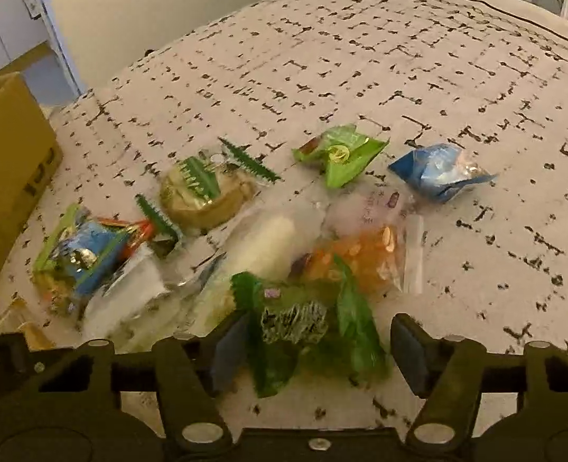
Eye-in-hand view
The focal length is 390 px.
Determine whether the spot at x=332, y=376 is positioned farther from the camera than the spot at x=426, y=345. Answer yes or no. Yes.
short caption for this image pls Gripper over colourful wrapped sweets
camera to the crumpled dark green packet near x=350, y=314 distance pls 13.6cm.
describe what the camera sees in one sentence A dark gripper is over a pile of small wrapped items in shiny, colourful packets on a pale surface with dark speckles, with part of a yellow-brown box at the left edge.
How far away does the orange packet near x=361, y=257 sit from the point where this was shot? 15.2cm.
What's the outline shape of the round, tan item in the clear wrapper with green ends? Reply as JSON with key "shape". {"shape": "round"}
